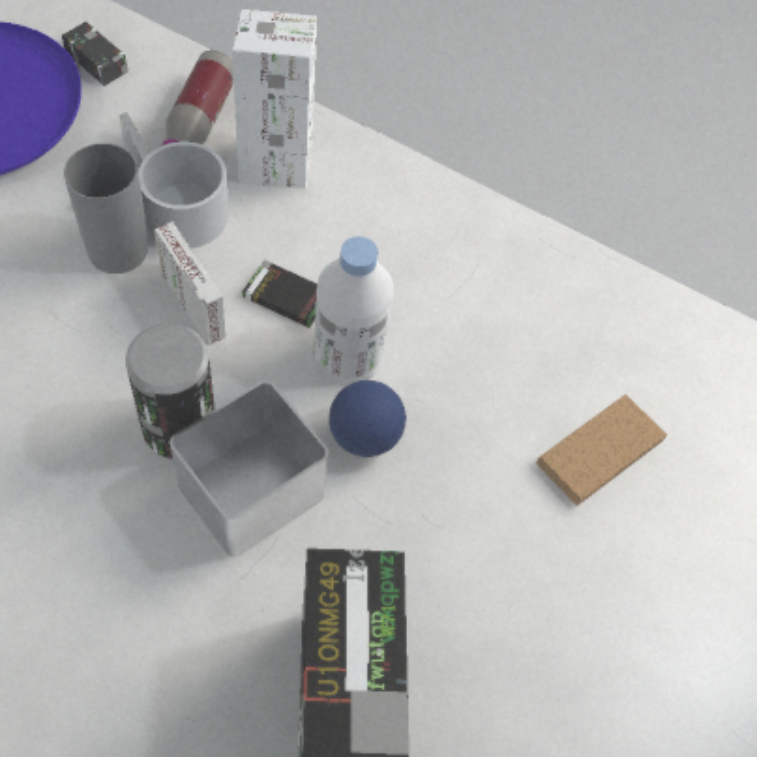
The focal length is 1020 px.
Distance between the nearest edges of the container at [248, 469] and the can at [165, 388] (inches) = 0.4
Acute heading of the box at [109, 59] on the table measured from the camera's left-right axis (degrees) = 45
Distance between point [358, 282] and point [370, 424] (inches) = 4.7
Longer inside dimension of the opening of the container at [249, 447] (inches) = 3.8
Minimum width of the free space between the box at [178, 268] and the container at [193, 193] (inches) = 0.8
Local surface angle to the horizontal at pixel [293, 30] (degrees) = 0
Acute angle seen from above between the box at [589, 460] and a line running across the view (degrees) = 39
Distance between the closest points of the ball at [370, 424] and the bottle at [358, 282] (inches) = 0.8
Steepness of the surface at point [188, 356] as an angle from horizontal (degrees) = 0
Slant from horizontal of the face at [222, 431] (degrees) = 90
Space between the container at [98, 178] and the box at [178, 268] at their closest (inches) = 0.8
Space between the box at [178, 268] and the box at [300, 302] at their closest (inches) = 1.4
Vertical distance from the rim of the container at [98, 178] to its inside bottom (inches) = 4.1
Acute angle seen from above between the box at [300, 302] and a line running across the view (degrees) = 27
